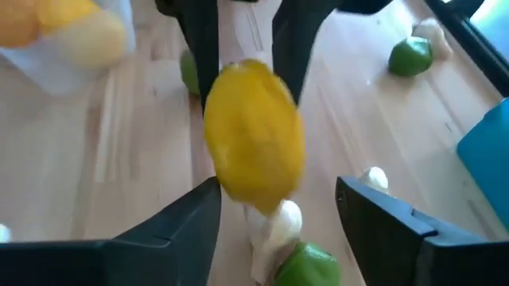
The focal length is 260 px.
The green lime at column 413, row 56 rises four centimetres from the table.
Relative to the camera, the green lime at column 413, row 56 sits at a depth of thirty-one centimetres.
